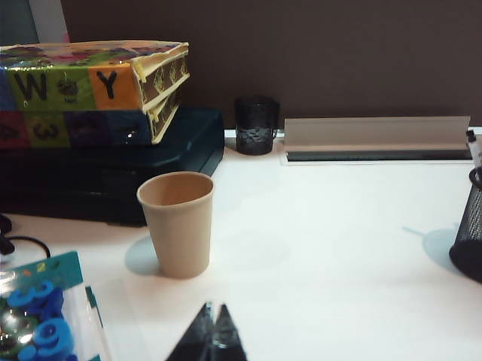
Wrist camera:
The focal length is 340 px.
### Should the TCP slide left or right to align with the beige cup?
Left.

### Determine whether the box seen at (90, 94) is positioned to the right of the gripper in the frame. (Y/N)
N.

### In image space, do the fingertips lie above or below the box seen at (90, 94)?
Below.

